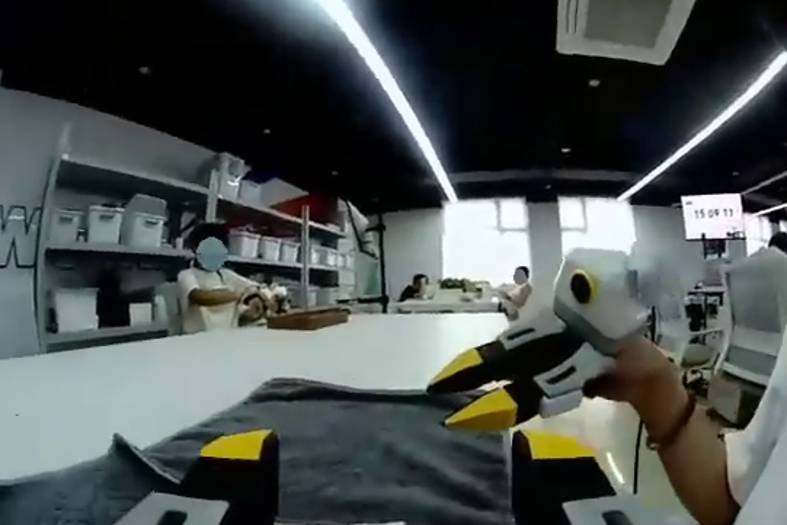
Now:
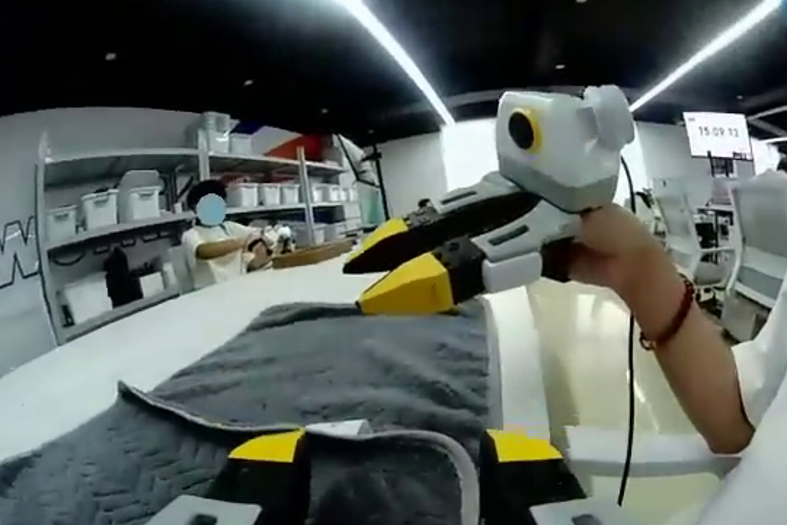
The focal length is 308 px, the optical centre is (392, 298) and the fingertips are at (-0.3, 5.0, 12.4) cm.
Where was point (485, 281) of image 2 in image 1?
[540, 412]
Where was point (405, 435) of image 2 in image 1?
out of view
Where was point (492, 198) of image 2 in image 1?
[547, 336]
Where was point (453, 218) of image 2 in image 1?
[518, 355]
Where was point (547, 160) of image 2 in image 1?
[597, 314]
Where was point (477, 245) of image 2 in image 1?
[538, 383]
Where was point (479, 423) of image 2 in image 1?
[509, 524]
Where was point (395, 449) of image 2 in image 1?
out of view
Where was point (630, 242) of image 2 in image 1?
[649, 367]
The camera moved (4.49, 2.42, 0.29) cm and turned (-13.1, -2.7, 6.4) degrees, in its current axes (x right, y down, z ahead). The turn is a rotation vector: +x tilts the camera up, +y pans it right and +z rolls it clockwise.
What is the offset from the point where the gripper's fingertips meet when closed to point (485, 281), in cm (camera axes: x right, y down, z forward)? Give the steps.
Match in image 1: (540, 412)
Lens distortion: too large to triangulate
Depth ≈ 15.3 cm
Right of the camera = (x − centre x) × depth / focal length = (485 − 392) × 15.3 / 308 = 4.6 cm
Down from the camera = (y − centre y) × depth / focal length = (281 − 298) × 15.3 / 308 = -0.8 cm
Offset = (right, down, depth) − fingertips = (4.6, -0.8, 15.3) − (-0.3, 5.0, 12.4) = (4.9, -5.8, 2.9) cm
Is that point where the fingertips would close? no
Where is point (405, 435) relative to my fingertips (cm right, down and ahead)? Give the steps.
Match in image 1: out of view, so can't triangulate
Depth ≈ 14.8 cm
Right of the camera ≈ 0.6 cm
Down from the camera ≈ 7.1 cm
Offset = (right, down, depth) − fingertips = (0.6, 7.1, 14.8) − (-0.3, 5.0, 12.4) = (0.9, 2.1, 2.4) cm
Is that point where the fingertips would close? no
